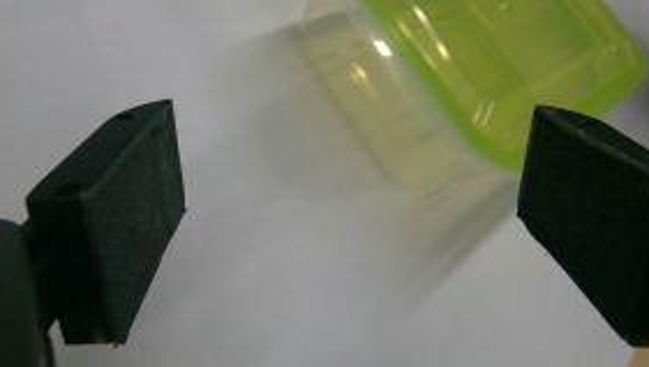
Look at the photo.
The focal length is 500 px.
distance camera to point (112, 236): 0.073 m
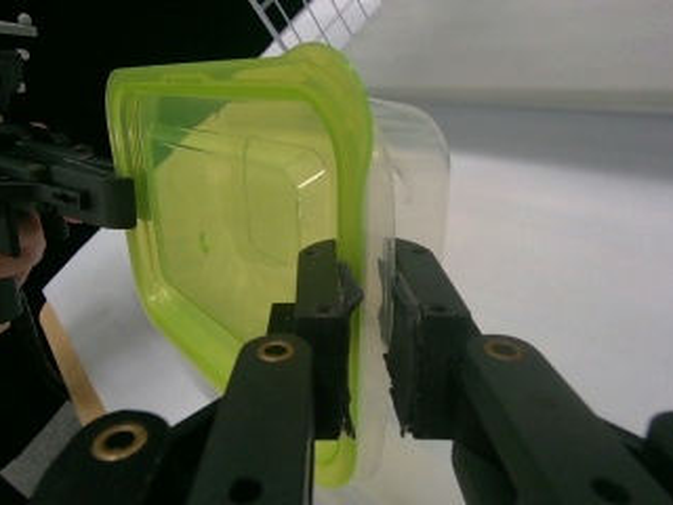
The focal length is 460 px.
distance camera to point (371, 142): 0.087 m
